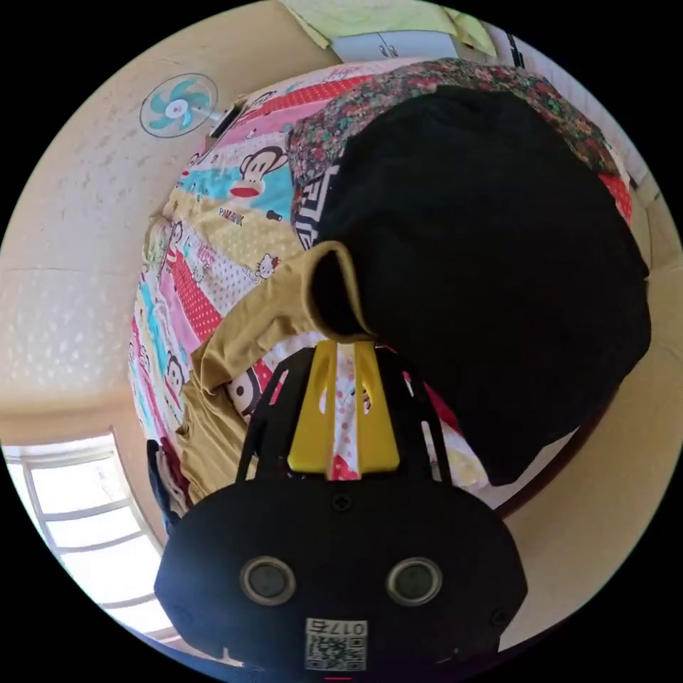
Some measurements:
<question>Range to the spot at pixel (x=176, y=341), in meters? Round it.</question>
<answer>~0.65 m</answer>
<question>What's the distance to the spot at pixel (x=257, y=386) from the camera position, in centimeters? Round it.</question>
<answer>~42 cm</answer>
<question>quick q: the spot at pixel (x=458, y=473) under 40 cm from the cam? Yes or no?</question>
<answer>yes</answer>
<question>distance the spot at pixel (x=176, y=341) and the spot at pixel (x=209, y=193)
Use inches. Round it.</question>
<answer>~24 in</answer>
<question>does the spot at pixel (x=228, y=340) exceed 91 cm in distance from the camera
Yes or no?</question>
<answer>no</answer>
